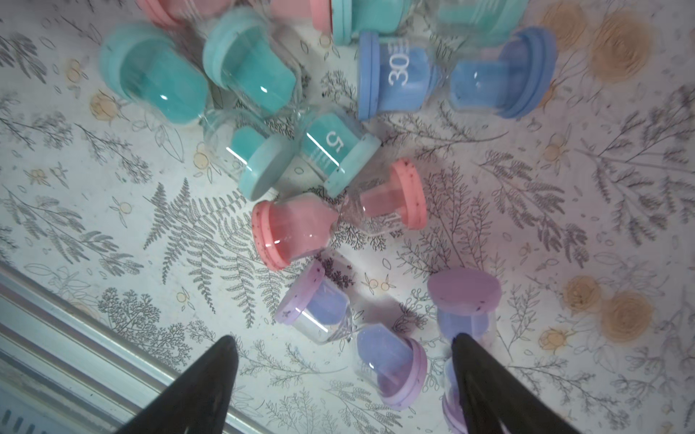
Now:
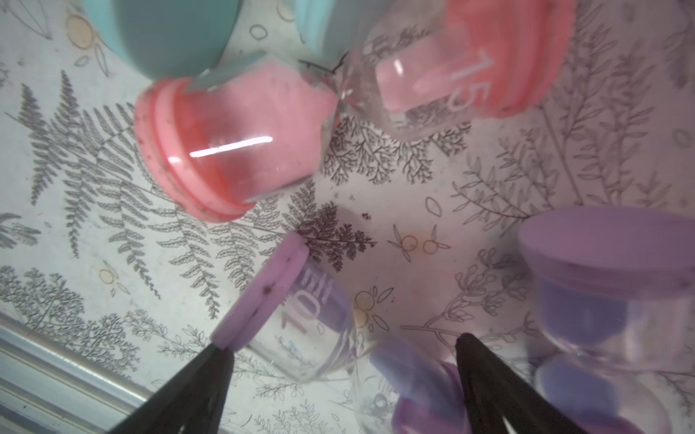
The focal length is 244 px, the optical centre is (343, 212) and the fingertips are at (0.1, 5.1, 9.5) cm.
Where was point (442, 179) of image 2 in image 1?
[391, 249]
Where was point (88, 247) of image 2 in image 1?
[173, 277]
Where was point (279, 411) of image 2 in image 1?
[284, 397]
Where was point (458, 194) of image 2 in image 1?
[399, 258]
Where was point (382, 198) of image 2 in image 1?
[358, 257]
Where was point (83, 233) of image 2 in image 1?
[173, 269]
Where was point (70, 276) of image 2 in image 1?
[155, 296]
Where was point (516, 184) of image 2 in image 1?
[429, 254]
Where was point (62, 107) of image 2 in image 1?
[180, 196]
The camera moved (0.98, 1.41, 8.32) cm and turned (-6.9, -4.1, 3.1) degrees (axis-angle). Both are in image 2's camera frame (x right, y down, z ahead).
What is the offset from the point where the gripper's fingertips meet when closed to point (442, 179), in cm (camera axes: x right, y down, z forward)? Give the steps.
Same point in image 1: (391, 249)
Lens distortion: small, but non-square pixels can throw off triangulation
Depth ≈ 9.9 cm
Right of the camera = (x - centre x) · depth / focal length = (442 - 343) · 9.9 / 244 = 4.0 cm
Down from the camera = (y - centre y) · depth / focal length = (179 - 212) · 9.9 / 244 = -1.3 cm
Offset = (right, down, depth) - fingertips = (4.0, -1.3, 9.9) - (0.1, 5.1, 9.5) = (3.9, -6.4, 0.4) cm
Between the fingers? no
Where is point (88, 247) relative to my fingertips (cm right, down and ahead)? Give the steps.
Same point in image 1: (173, 277)
Lens distortion: small
With the camera's turn undone = (173, 277) rotated by (6.9, 4.1, -3.1) degrees = (204, 252)
Shift in x = 204 - 88 = 116 px
Pixels from centre = 204 - 343 = -139 px
Depth = (focal length · move right - pixels from centre · move ahead) / shift = (244 · 0.98 - (-139) · 8.32) / 116 = (239.12 - (-1156.48)) / 116 = 1395.6 / 116 = 12.0 cm
Right of the camera = (x - centre x) · depth / focal length = (88 - 343) · 12.0 / 244 = -12.5 cm
Down from the camera = (y - centre y) · depth / focal length = (247 - 212) · 12.0 / 244 = 1.7 cm
Offset = (right, down, depth) - fingertips = (-12.5, 1.7, 12.0) - (0.1, 5.1, 9.5) = (-12.6, -3.4, 2.5) cm
Between the fingers? no
